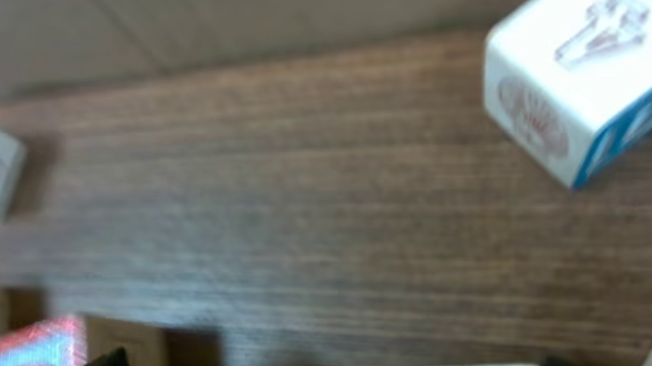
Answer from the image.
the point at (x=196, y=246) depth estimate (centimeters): 14
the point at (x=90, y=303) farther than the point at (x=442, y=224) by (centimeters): 2
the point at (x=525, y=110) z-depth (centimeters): 11
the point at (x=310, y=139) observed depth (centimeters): 14
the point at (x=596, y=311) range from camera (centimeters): 10
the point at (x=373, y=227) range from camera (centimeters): 13
